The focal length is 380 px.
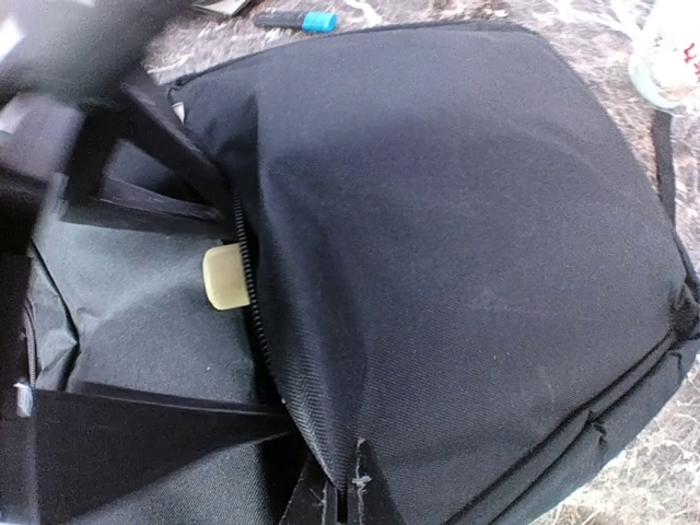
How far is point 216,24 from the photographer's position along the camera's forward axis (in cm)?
41.5

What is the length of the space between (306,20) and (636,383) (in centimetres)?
44.6

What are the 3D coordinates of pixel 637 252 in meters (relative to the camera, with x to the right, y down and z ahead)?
(0.176, -0.007, 0.174)

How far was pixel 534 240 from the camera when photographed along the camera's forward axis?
16.4cm

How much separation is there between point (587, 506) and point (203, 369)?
0.34 meters

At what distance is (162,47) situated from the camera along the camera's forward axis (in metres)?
0.43

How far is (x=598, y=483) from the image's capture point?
0.23 meters

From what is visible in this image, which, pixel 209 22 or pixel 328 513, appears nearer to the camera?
pixel 328 513

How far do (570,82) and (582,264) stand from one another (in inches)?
5.16

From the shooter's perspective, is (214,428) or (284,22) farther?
(284,22)

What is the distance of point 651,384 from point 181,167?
0.844 feet

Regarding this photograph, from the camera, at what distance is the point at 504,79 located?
186 millimetres

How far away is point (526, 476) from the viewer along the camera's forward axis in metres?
0.13

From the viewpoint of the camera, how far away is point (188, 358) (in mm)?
120

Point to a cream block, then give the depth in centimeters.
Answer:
(225, 277), 11.9 centimeters

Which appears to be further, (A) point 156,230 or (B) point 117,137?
(A) point 156,230

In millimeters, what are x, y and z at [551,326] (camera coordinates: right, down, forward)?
(98, 29, 154)

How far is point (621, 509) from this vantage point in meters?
0.22
